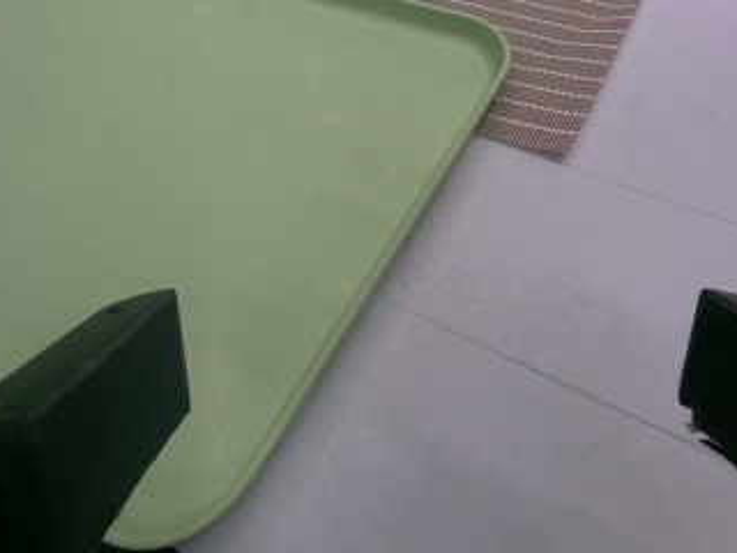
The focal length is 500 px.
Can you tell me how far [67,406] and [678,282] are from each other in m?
0.198

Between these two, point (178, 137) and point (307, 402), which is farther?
point (178, 137)

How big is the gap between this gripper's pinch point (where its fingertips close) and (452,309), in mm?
80

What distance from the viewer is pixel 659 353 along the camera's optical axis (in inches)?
6.77

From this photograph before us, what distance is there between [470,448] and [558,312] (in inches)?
2.39

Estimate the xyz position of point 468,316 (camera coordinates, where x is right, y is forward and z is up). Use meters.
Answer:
(0.038, 0.187, -0.015)

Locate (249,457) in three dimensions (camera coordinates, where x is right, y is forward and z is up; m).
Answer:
(-0.039, 0.168, -0.061)

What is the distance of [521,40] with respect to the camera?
25.7 cm

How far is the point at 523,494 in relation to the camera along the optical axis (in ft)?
0.508

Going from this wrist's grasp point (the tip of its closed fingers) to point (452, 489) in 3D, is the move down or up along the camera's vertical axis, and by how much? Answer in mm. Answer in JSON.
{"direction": "down", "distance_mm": 60}

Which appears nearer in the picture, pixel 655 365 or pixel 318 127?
pixel 655 365

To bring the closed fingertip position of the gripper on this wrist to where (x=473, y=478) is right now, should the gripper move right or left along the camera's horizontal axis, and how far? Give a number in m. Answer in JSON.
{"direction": "right", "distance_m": 0.021}

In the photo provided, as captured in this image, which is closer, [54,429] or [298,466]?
[54,429]

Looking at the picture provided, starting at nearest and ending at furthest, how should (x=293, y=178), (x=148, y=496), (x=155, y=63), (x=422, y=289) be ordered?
(x=148, y=496)
(x=422, y=289)
(x=293, y=178)
(x=155, y=63)

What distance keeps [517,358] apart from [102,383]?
0.465 feet

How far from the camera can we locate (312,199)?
0.218m

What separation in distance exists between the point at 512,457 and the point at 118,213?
19.4 cm

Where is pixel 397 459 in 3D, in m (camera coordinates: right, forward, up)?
(0.010, 0.165, -0.061)

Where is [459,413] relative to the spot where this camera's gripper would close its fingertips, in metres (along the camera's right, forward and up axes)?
(0.018, 0.058, -0.038)

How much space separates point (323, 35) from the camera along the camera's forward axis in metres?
0.272

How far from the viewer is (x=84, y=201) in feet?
0.770

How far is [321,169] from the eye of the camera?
226mm

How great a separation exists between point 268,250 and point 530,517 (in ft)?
0.450

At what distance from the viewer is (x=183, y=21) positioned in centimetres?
29.5

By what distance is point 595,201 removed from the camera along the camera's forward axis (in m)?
0.206

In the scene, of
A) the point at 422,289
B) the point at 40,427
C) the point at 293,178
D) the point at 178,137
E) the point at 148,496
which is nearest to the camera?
the point at 40,427

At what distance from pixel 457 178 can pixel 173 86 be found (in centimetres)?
16.0
